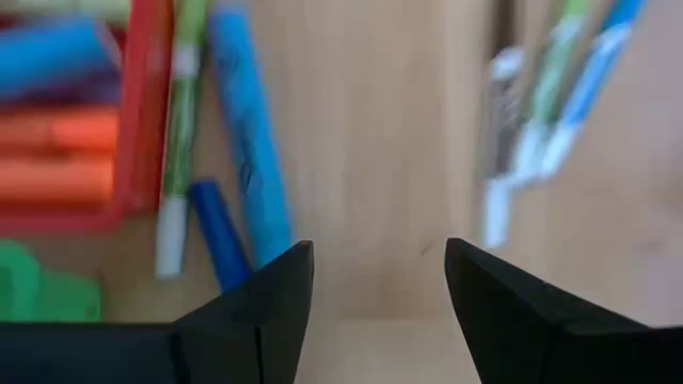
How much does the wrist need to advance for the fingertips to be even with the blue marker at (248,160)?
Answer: 2.9 centimetres
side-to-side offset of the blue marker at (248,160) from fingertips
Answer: left: 4.6 centimetres
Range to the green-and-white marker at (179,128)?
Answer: 13.2 centimetres
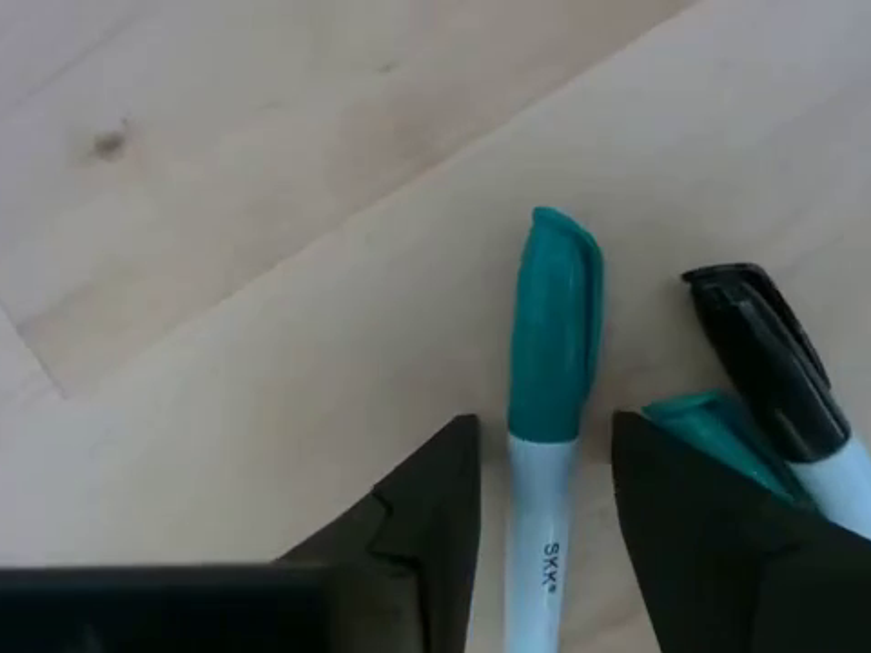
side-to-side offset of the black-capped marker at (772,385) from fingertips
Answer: right: 3.7 centimetres
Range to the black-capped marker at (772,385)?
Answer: 9.6 centimetres
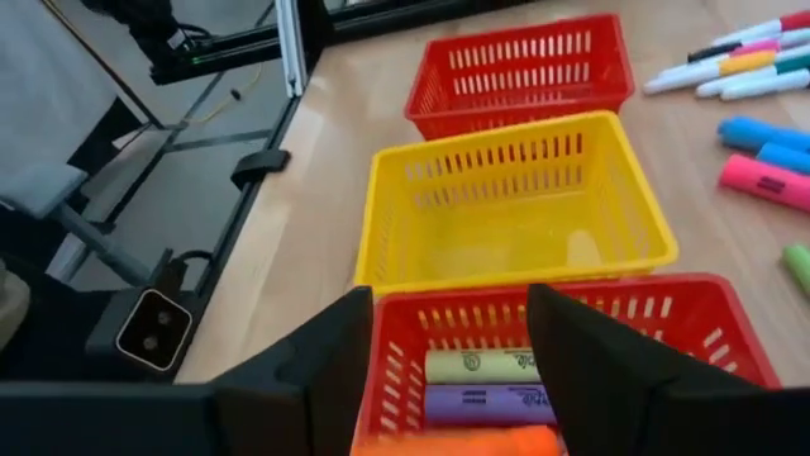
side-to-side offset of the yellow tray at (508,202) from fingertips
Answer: right: 6.0 centimetres
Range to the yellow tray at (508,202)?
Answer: 29.2 centimetres
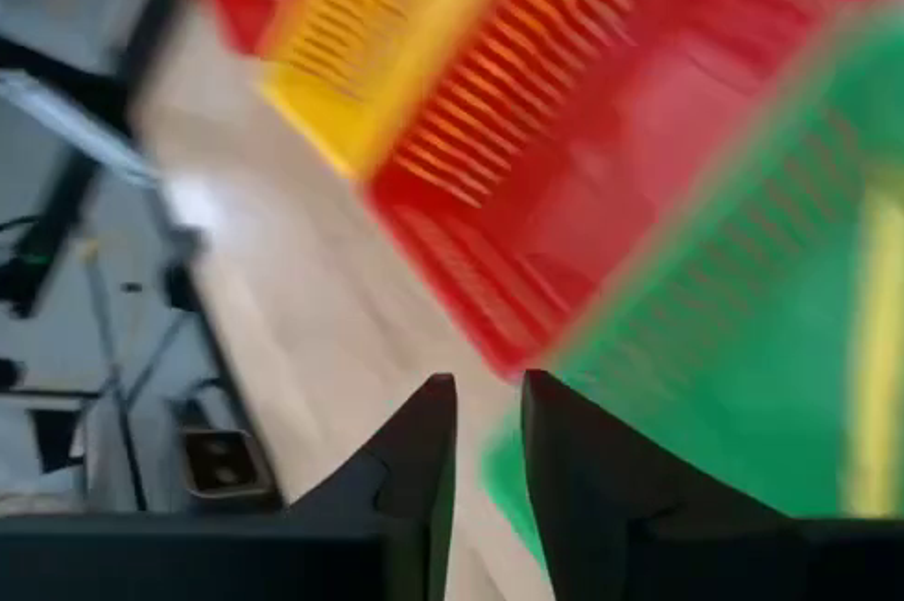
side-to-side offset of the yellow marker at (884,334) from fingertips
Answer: right: 11.0 centimetres
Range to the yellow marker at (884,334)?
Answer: 15.6 centimetres
